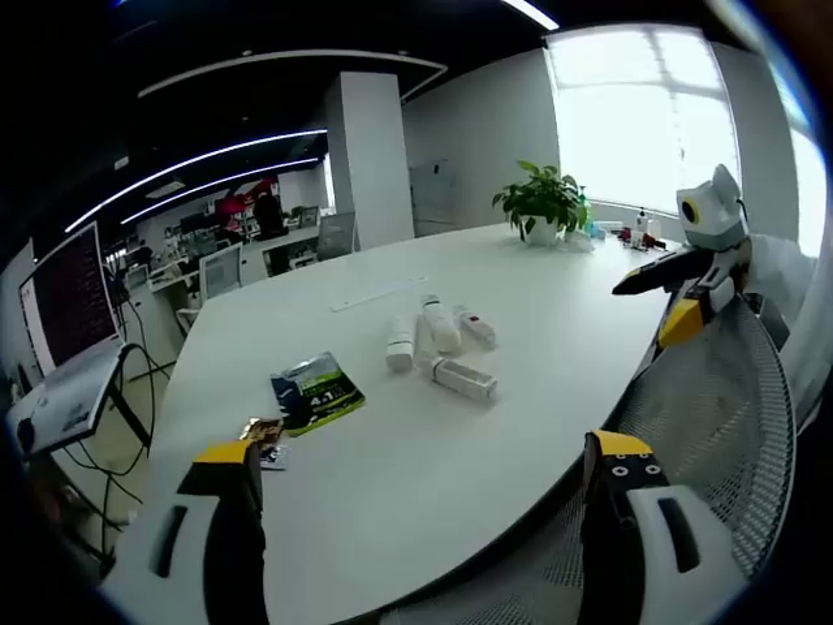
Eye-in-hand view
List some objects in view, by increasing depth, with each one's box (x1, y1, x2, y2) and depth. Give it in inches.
- white plastic bottle: [419, 354, 497, 401], 13.2 in
- green black snack packet: [271, 353, 366, 436], 14.4 in
- white plastic bottle: [387, 315, 415, 372], 16.3 in
- white plastic bottle: [423, 294, 461, 353], 16.7 in
- white plastic bottle: [454, 306, 496, 349], 17.2 in
- white ruler: [329, 276, 427, 312], 27.8 in
- green potted plant: [492, 160, 588, 245], 36.2 in
- gray mesh chair: [176, 243, 242, 333], 56.0 in
- gray mesh chair: [316, 214, 355, 260], 87.0 in

